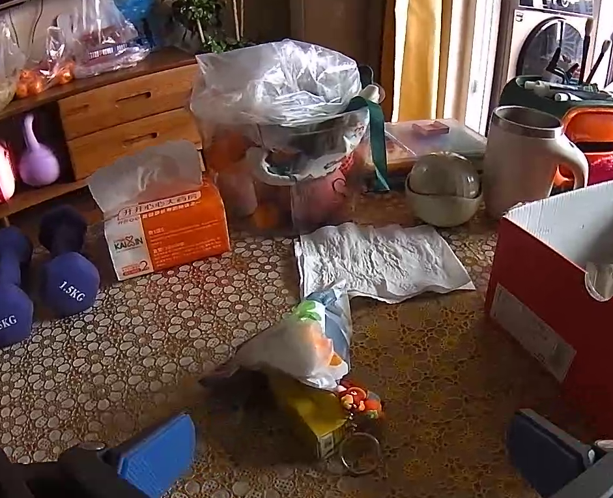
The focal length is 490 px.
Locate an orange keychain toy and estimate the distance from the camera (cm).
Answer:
(359,400), 31.9 cm

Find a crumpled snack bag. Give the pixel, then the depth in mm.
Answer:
(312,339), 294 mm

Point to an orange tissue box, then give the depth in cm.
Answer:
[169,229], 49.0 cm

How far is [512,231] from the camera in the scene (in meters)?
0.367

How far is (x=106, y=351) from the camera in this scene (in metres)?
0.418

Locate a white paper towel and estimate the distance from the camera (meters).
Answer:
[377,261], 0.508 meters

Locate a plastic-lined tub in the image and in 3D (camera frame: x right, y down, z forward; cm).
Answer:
(305,137), at (-0.2, -12.0, 51.6)

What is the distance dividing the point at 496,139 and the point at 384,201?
0.547ft

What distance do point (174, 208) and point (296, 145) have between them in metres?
0.147

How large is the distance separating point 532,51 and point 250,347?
77.74 inches

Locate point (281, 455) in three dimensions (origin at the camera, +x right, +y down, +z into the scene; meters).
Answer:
(-0.019, 0.145, 0.323)

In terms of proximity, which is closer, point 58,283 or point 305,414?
point 305,414

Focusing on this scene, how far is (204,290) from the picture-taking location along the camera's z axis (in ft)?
1.592

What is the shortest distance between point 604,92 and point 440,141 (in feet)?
0.854

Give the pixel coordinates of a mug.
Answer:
[527, 157]

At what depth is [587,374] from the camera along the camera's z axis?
31.8 cm

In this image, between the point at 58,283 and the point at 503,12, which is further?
the point at 503,12

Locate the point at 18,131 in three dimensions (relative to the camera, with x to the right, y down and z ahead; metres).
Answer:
(-0.984, -0.418, 1.423)

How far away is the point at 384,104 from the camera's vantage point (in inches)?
64.82

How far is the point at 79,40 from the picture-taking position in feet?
4.705

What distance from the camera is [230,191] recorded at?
54.4cm

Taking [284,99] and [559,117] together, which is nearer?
[284,99]

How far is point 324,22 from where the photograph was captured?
167.3 cm
